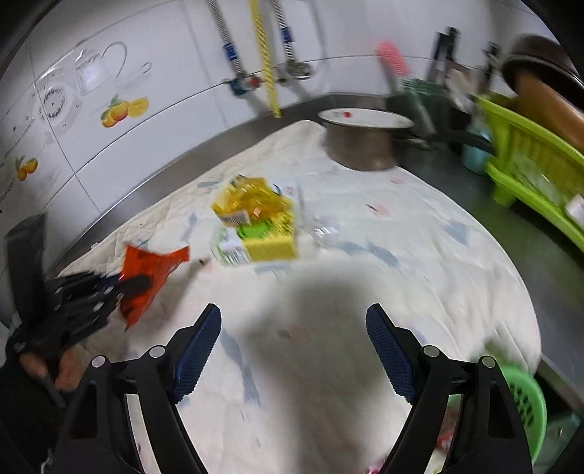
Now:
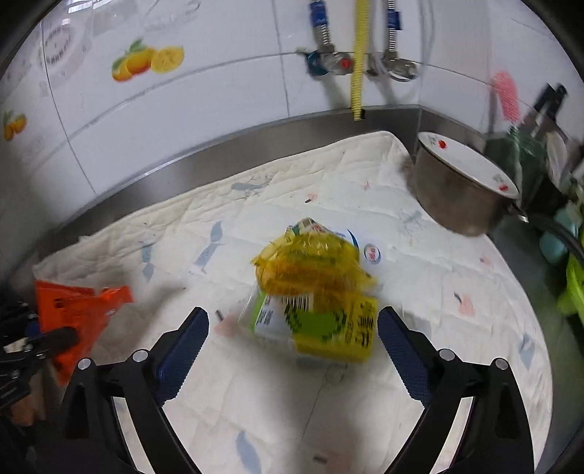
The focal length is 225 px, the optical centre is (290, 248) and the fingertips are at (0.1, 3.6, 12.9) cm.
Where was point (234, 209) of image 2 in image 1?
[202, 202]
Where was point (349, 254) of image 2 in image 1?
[269, 189]
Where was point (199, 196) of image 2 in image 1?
[175, 198]
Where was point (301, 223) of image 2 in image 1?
[235, 178]
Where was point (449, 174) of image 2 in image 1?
[346, 130]
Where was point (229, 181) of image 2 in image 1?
[194, 182]
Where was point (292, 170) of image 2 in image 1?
[238, 165]
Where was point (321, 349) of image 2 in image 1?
[262, 246]
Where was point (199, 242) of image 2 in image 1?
[181, 228]
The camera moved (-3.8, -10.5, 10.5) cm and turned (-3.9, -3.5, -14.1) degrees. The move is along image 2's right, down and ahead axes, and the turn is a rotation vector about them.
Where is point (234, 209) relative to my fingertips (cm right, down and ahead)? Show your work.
Match in image 1: (202, 202)
Lens distortion: too large to triangulate
Depth: about 33.3 cm
Right of the camera: about -8.7 cm
Down from the camera: about -5.9 cm
Offset = (right, down, depth) - fingertips = (-8.7, -5.9, 33.3) - (0.1, 3.6, 12.9) = (-8.8, -9.5, 20.4) cm
Would closing now pinch that exact spot? no
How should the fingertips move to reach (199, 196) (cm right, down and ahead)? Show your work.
Match in image 1: (175, 198)
Lens distortion: too large to triangulate
Depth: about 30.5 cm
Right of the camera: about -13.4 cm
Down from the camera: about -7.6 cm
Offset = (right, down, depth) - fingertips = (-13.4, -7.6, 30.5) - (0.1, 3.6, 12.9) = (-13.5, -11.2, 17.6) cm
Would closing now pinch that exact spot? no
